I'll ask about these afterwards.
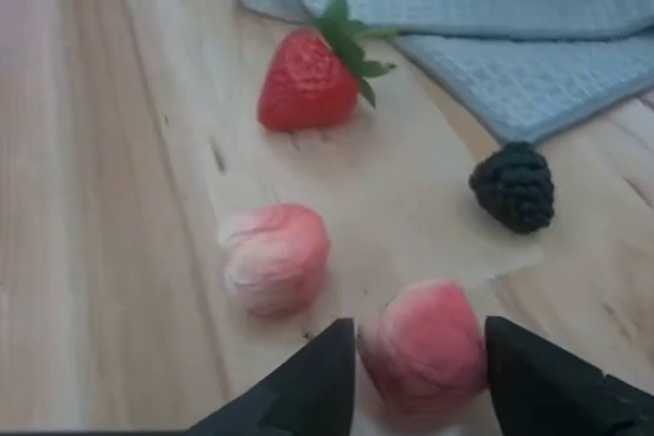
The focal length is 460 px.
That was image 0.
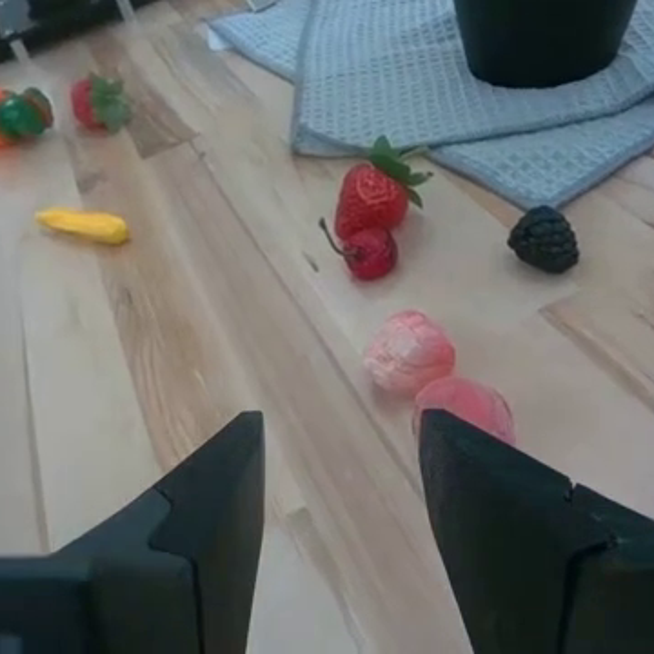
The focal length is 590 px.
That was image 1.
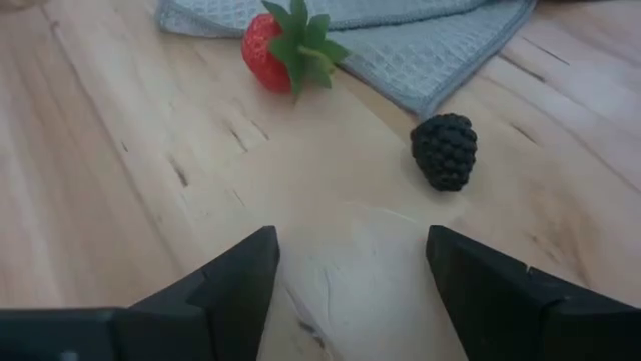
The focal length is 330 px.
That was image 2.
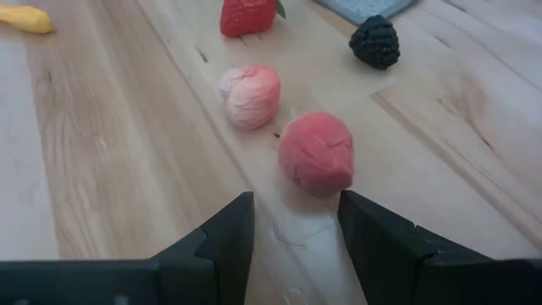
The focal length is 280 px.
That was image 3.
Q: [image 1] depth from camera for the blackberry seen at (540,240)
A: 22.8 cm or so.
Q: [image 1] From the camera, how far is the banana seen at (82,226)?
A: The camera is 32.0 cm from the banana seen at (82,226).
